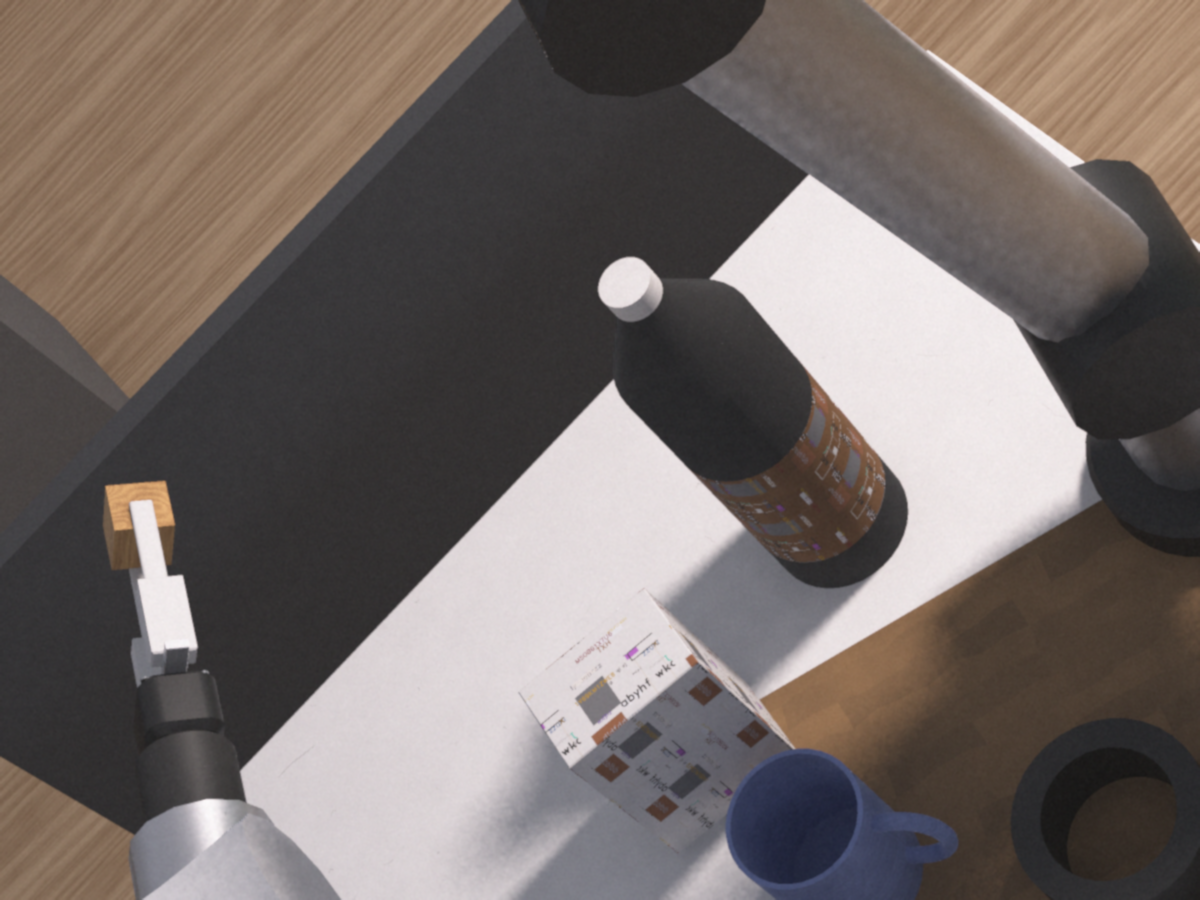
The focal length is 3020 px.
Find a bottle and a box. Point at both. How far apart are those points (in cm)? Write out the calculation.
Bottle: pixel (752, 425), depth ≈ 165.4 cm
Box: pixel (654, 720), depth ≈ 168.0 cm
Difference in the image plane ≈ 17.2 cm
Depth difference = 168.0 - 165.4 = 2.6 cm
Distance = √(difference in the image plane² + depth difference²) = √(17.2² + 2.6²) = 17.4 cm
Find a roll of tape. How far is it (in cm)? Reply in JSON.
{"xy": [1082, 776], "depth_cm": 166.9}
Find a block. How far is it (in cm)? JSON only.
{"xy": [124, 528], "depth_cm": 166.1}
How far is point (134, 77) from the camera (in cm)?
331.3
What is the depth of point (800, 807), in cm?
172.9
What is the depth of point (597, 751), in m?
1.672
